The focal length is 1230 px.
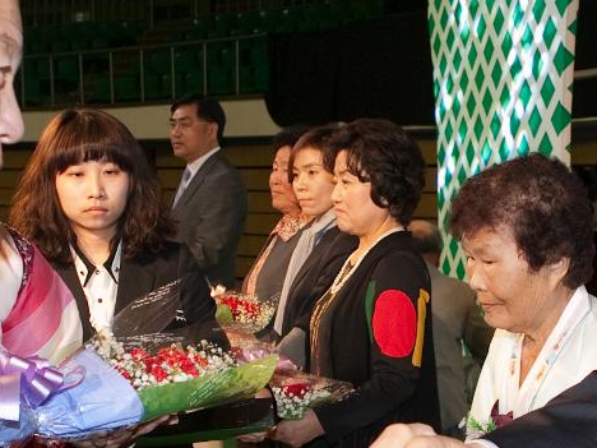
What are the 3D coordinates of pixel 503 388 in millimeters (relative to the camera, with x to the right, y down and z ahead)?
(448, 359, 2661)

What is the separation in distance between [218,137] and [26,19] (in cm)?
1147

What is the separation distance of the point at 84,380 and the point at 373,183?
6.88 feet

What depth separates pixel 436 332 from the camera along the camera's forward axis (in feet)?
14.2

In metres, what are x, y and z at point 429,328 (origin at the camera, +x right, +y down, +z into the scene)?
(0.39, 0.31, 3.64)

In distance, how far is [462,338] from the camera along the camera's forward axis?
14.6 ft

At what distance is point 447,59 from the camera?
5.32 meters

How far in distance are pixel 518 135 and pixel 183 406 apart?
2643 mm

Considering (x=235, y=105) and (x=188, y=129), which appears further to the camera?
(x=235, y=105)

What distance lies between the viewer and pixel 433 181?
12913 mm

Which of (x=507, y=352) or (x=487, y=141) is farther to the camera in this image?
(x=487, y=141)

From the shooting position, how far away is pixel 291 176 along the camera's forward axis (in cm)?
582

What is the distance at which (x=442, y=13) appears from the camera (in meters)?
5.42

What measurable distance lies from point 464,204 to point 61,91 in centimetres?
1278

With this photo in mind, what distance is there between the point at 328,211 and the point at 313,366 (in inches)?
43.3

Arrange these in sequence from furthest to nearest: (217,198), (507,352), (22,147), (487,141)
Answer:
1. (22,147)
2. (217,198)
3. (487,141)
4. (507,352)

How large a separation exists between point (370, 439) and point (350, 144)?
3.17ft

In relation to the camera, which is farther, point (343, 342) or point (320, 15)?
point (320, 15)

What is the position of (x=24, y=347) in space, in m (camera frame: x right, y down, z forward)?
(-0.52, 0.24, 2.36)

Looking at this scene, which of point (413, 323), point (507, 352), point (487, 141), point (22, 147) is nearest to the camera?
point (507, 352)

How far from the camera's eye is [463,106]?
5068mm

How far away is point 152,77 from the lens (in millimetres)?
14169

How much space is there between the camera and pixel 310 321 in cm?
412
